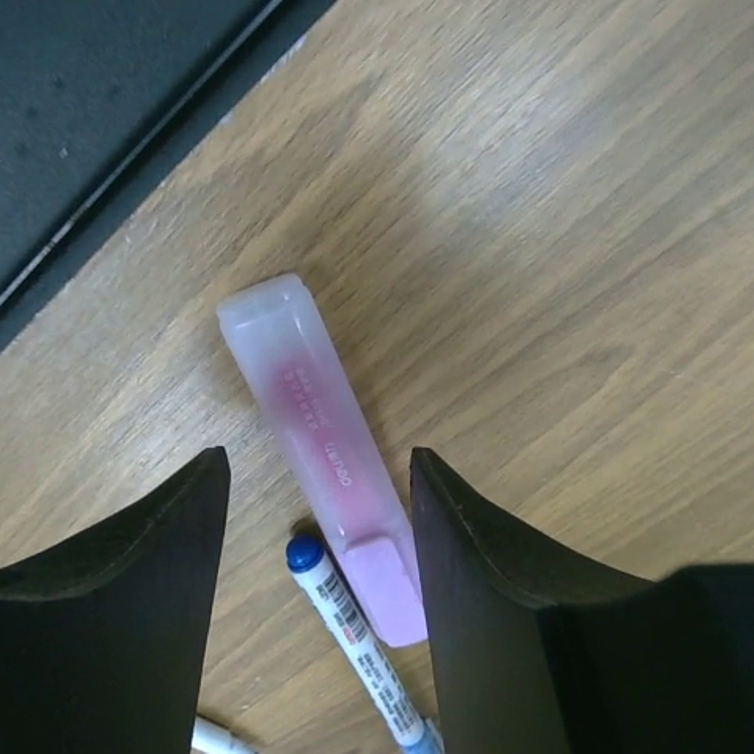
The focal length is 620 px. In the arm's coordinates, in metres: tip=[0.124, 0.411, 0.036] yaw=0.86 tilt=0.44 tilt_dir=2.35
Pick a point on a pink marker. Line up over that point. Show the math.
Pink marker: pixel (314, 440)
Going straight down, the gripper lands at: (316, 445)
Offset right in the picture ≈ -0.001 m
Offset up in the picture ≈ 0.002 m
Picture right, in the arm's axes = (cos(yaw), sin(yaw)) = (cos(0.86), sin(0.86)) = (0.652, 0.758)
Picture up, in the arm's axes = (-sin(yaw), cos(yaw)) = (-0.758, 0.652)
Move = offset right × picture right + offset up × picture up = -0.001 × (0.652, 0.758) + 0.002 × (-0.758, 0.652) = (-0.002, 0.001) m
New position = tip + move = (0.124, 0.411) + (-0.002, 0.001) = (0.122, 0.412) m
Length of the move = √((-0.002)² + 0.001²) = 0.002 m
Lined up to begin with (within 0.02 m)? 0.002 < 0.02, so yes
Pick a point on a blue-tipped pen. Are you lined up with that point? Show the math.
Blue-tipped pen: pixel (362, 644)
Going straight down, the gripper lands at: (316, 445)
Offset right in the picture ≈ 0.012 m
Offset up in the picture ≈ -0.075 m
Picture right, in the arm's axes = (cos(yaw), sin(yaw)) = (cos(0.86), sin(0.86)) = (0.652, 0.758)
Picture up, in the arm's axes = (-sin(yaw), cos(yaw)) = (-0.758, 0.652)
Move = offset right × picture right + offset up × picture up = 0.012 × (0.652, 0.758) + (-0.075) × (-0.758, 0.652) = (0.065, -0.040) m
New position = tip + move = (0.124, 0.411) + (0.065, -0.040) = (0.189, 0.371) m
Length of the move = √(0.065² + (-0.040)²) = 0.076 m
Lined up (within 0.02 m)? 0.076 ≥ 0.02, so no
